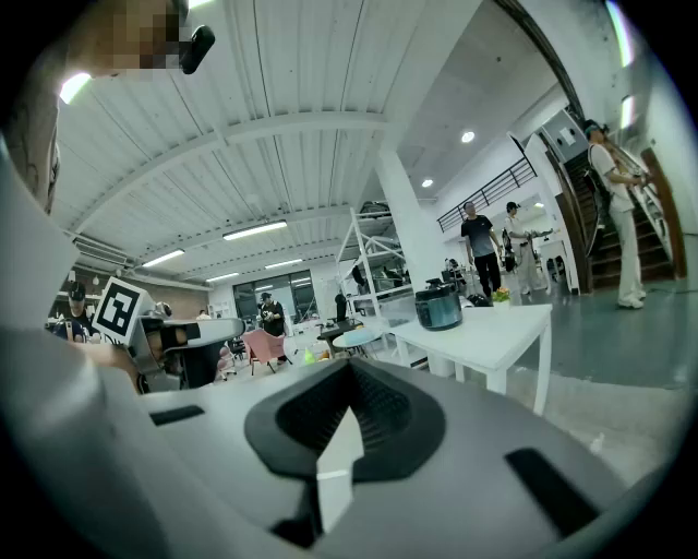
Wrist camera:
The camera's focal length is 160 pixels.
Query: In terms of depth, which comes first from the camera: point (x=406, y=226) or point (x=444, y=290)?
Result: Closer: point (x=444, y=290)
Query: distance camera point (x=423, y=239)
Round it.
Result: Roughly 5 ft from the viewpoint.
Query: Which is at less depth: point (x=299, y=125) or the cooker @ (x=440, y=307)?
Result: the cooker @ (x=440, y=307)
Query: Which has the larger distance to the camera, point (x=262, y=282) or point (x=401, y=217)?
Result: Point (x=262, y=282) is deeper.
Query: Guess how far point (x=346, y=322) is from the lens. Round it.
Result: About 9 ft.
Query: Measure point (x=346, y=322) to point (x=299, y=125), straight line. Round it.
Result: I'd say 9 ft.
